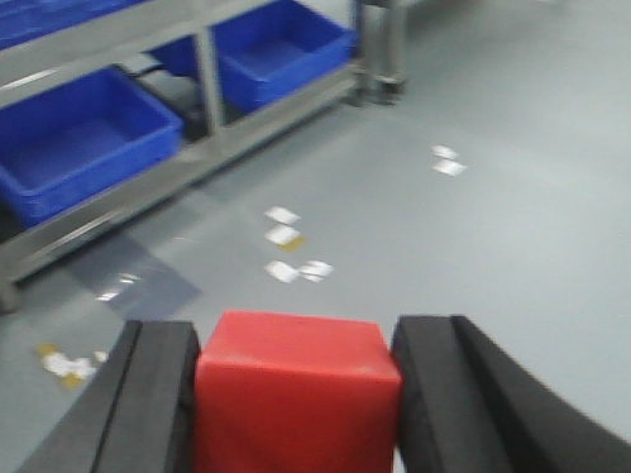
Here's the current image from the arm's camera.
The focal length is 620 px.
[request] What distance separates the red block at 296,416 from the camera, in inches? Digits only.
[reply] 4.1
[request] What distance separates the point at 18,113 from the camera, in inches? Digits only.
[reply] 63.9
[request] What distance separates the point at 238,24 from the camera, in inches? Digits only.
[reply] 78.8
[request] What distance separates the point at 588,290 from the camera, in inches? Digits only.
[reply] 56.6
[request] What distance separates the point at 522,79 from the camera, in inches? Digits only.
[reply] 84.3
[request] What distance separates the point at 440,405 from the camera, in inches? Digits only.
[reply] 3.8
